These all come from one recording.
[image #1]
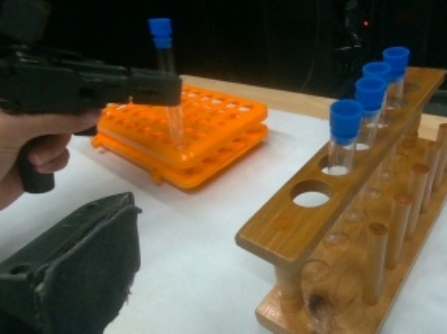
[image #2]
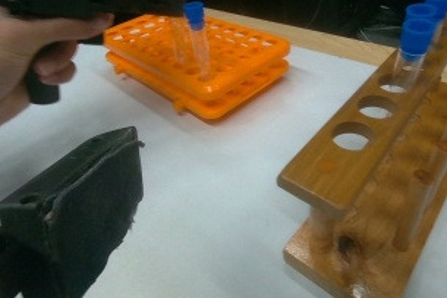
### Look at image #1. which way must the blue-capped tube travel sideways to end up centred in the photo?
left

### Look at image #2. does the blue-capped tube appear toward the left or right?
right

